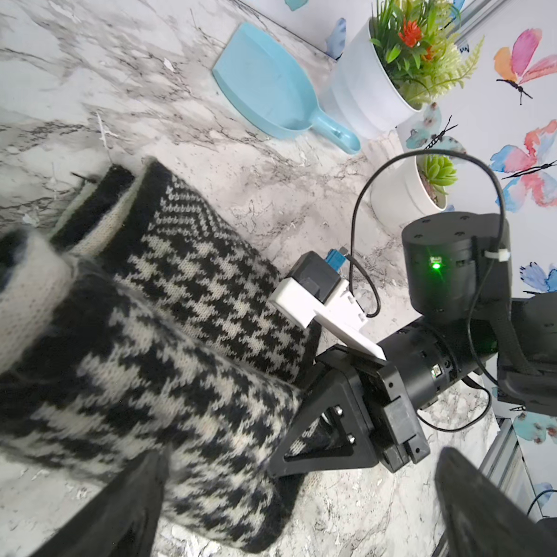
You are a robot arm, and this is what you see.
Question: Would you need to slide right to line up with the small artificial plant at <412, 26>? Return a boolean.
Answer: true

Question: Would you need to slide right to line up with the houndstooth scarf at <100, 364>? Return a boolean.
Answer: false

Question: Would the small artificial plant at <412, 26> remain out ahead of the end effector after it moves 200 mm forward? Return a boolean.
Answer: true

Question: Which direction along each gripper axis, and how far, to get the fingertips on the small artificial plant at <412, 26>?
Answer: It's 138 mm right, 175 mm up and 389 mm forward in the gripper's frame.

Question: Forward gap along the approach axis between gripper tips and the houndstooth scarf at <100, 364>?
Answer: The houndstooth scarf at <100, 364> is 39 mm ahead.

